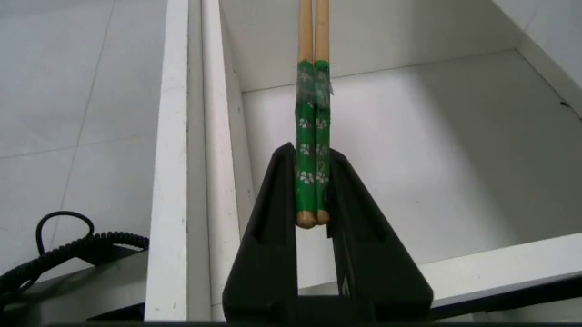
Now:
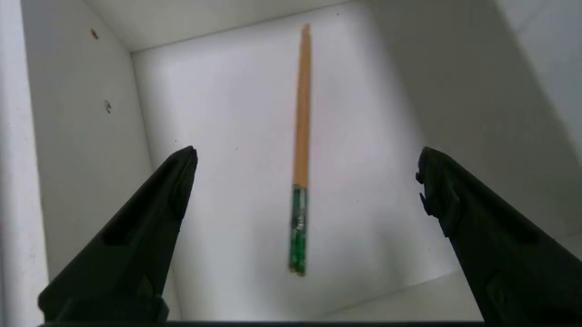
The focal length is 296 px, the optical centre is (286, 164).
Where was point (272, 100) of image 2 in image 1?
[346, 126]
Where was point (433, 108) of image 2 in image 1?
[478, 137]
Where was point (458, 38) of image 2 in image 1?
[493, 90]
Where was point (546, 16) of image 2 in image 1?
[564, 74]
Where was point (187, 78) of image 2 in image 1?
[282, 109]
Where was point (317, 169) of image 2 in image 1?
[383, 175]
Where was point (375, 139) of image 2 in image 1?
[430, 156]
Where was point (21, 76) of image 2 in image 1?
[219, 67]
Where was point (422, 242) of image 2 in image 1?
[480, 238]
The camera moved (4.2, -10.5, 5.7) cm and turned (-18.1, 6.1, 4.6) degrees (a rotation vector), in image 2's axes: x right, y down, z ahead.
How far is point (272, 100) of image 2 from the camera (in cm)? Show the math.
In image 1: (346, 126)
Lens distortion: small
Without the rotation = (346, 126) rotated by (18.1, -6.1, -4.6) degrees = (310, 21)
Parallax in y = 21 - 100 = -79 px
Pixels from centre = 21 - 164 = -143 px
Depth = (focal length * move down - pixels from centre * move ahead) / parallax = (296 * (-10.5) - (-143) * 5.7) / (-79) = (-3108 - (-815.1)) / (-79) = -2292.9 / (-79) = 29.0 cm
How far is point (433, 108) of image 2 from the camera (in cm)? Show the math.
In image 1: (478, 137)
Lens distortion: small
Without the rotation = (478, 137) rotated by (18.1, -6.1, -4.6) degrees = (444, 26)
Parallax in y = 26 - 108 = -82 px
Pixels from centre = 26 - 164 = -138 px
Depth = (focal length * move down - pixels from centre * move ahead) / parallax = (296 * (-10.5) - (-138) * 5.7) / (-82) = (-3108 - (-786.6)) / (-82) = -2321.4 / (-82) = 28.3 cm
